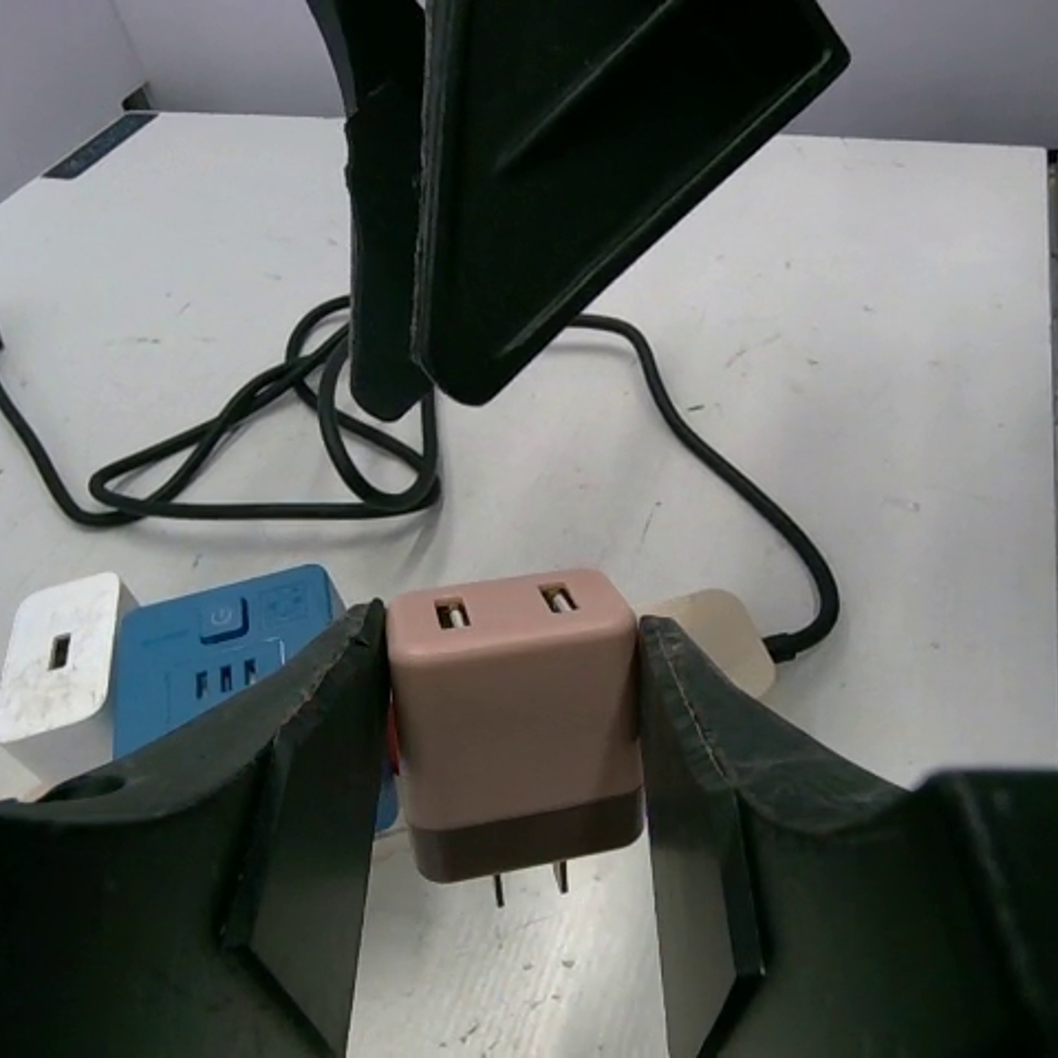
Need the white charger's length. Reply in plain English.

The longest visible dimension of the white charger is 0.058 m.

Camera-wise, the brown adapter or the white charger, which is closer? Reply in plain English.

Between the brown adapter and the white charger, the one closer to the camera is the brown adapter.

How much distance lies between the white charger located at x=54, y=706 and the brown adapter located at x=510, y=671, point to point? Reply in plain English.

The estimated distance from the brown adapter located at x=510, y=671 to the white charger located at x=54, y=706 is 0.159 m.

